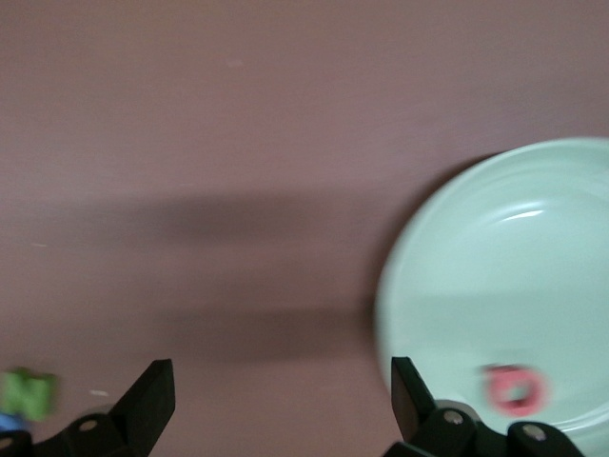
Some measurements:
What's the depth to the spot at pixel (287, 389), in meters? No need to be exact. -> 0.25 meters
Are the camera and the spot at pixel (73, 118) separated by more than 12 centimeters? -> yes
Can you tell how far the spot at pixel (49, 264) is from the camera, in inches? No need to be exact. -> 10 inches
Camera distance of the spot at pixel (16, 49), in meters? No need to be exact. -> 0.23 meters
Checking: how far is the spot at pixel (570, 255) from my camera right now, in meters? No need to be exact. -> 0.22 meters
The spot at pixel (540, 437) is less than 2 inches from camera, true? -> no
